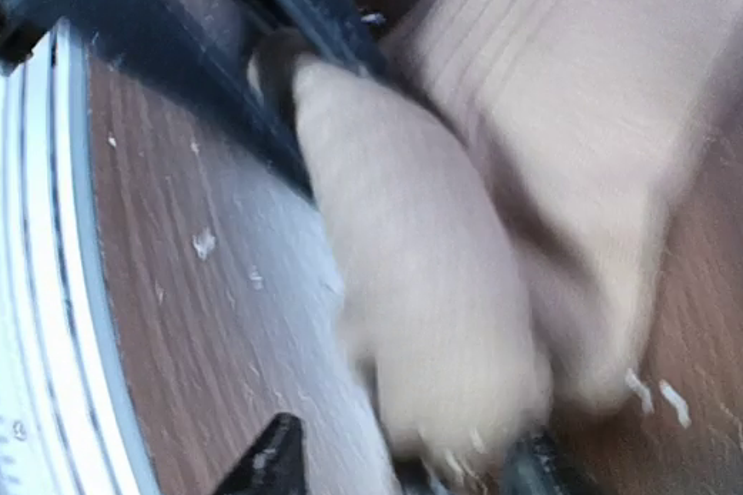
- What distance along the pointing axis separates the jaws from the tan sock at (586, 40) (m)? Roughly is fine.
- Approximately 0.06 m
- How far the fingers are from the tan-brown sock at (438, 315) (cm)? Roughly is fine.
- Approximately 3 cm
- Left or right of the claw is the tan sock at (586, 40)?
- Right
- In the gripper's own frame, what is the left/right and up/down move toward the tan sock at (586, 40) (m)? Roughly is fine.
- Right by 0.05 m; up by 0.07 m
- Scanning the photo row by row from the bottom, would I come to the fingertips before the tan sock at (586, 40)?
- Yes
